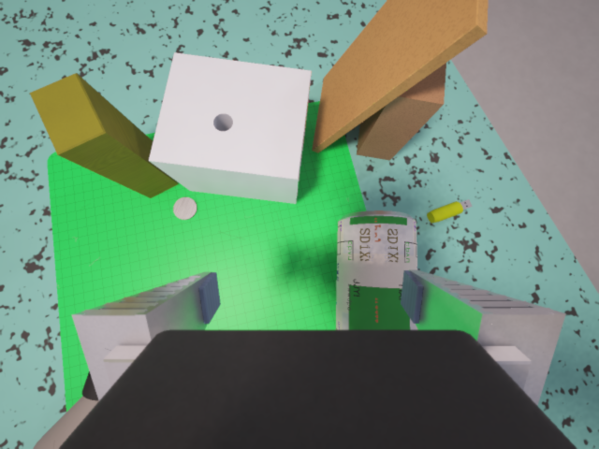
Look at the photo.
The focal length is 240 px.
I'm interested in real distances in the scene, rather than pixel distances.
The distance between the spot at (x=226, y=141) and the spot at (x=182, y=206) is 0.100m.
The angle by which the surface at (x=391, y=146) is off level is 90°.
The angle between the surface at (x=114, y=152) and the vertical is 0°.
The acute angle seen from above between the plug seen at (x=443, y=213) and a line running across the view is 20°.
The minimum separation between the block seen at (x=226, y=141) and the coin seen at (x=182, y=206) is 0.007m.
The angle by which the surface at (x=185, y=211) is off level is 0°.
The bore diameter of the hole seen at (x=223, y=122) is 0.015m.
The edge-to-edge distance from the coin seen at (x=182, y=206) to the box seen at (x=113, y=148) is 0.015m.
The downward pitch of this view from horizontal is 80°.
